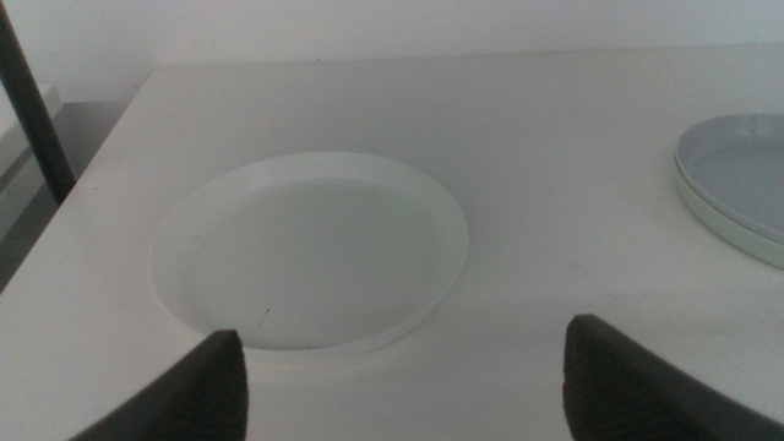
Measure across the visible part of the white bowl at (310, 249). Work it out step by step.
True span ≈ 18.6 cm
Edge pixels: (156, 238), (463, 264)
Span in the image = √((463 - 156)² + (264 - 238)²) = 308 px
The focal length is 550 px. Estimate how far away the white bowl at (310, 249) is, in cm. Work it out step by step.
Distance = focal length × true span / span in the image = 550 × 18.6 / 308 = 33.2 cm
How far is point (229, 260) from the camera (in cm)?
34.2
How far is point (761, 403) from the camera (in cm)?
25.5
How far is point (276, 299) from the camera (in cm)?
31.4
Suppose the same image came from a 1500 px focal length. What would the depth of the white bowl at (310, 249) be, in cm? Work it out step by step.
Distance = focal length × true span / span in the image = 1500 × 18.6 / 308 = 90.6 cm
